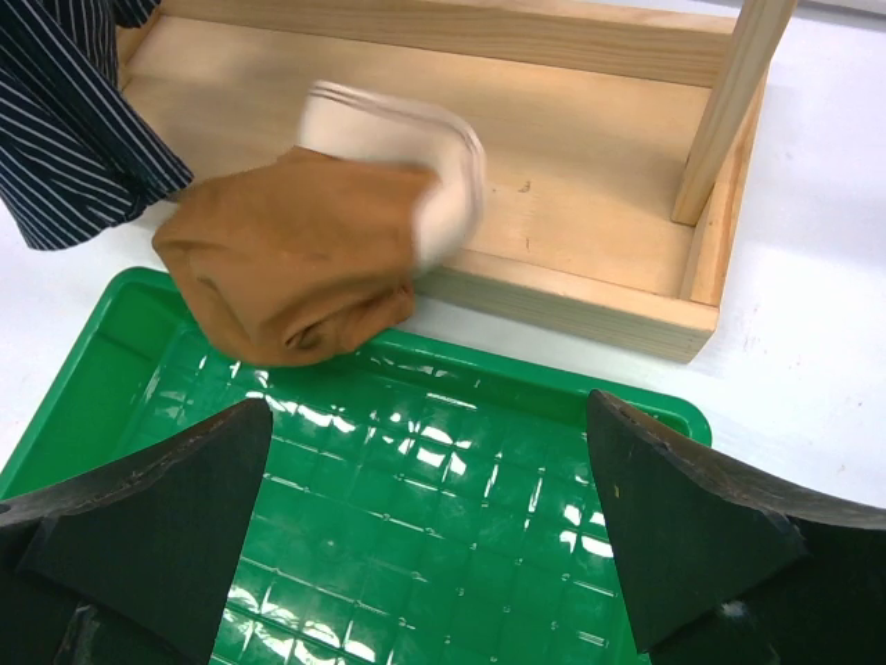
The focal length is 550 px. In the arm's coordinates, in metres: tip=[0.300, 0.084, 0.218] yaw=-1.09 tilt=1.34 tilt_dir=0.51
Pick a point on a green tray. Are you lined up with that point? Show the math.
Green tray: pixel (429, 527)
Going straight down, the gripper lands at: (488, 513)
Gap right in the image ≈ -0.036 m
Gap up in the image ≈ -0.006 m
Image right, in the arm's axes = (cos(yaw), sin(yaw)) = (cos(-1.09), sin(-1.09)) = (0.462, -0.887)
Image up, in the arm's axes = (-sin(yaw), cos(yaw)) = (0.887, 0.462)
Move = gap right × image right + gap up × image up = -0.036 × (0.462, -0.887) + (-0.006) × (0.887, 0.462) = (-0.022, 0.029) m
New position = tip + move = (0.300, 0.084) + (-0.022, 0.029) = (0.278, 0.113) m
Distance to move = √((-0.022)² + 0.029²) = 0.036 m
Lined up (within 0.02 m)? 0.036 ≥ 0.02, so no
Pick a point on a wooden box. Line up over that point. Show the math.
Wooden box: pixel (586, 97)
Going straight down, the gripper lands at: (488, 513)
Gap right in the image ≈ 0.091 m
Gap up in the image ≈ 0.304 m
Image right, in the arm's axes = (cos(yaw), sin(yaw)) = (cos(-1.09), sin(-1.09)) = (0.462, -0.887)
Image up, in the arm's axes = (-sin(yaw), cos(yaw)) = (0.887, 0.462)
Move = gap right × image right + gap up × image up = 0.091 × (0.462, -0.887) + 0.304 × (0.887, 0.462) = (0.312, 0.060) m
New position = tip + move = (0.300, 0.084) + (0.312, 0.060) = (0.612, 0.144) m
Distance to move = √(0.312² + 0.060²) = 0.318 m
Lined up to begin with (within 0.02 m)? 0.318 ≥ 0.02, so no
